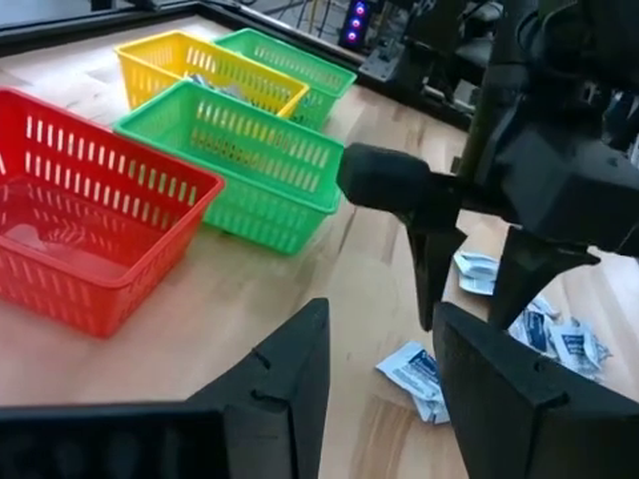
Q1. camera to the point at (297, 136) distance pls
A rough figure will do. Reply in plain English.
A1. The image puts the point at (297, 136) at a depth of 38 centimeters.

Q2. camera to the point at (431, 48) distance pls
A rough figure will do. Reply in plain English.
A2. The image puts the point at (431, 48) at a depth of 68 centimeters.

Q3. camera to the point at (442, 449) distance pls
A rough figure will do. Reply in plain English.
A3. The image puts the point at (442, 449) at a depth of 25 centimeters.

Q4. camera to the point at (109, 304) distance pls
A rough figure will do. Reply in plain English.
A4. The image puts the point at (109, 304) at a depth of 22 centimeters.

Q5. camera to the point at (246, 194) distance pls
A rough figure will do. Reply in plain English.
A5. The image puts the point at (246, 194) at a depth of 30 centimeters.

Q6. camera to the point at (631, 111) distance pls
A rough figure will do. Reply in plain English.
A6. The image puts the point at (631, 111) at a depth of 66 centimeters.

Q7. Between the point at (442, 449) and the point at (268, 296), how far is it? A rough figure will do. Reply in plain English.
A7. Taking depth into account, the point at (268, 296) and the point at (442, 449) are 15 centimeters apart.

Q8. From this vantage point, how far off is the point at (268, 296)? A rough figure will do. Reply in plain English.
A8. The depth at the point at (268, 296) is 30 centimeters.

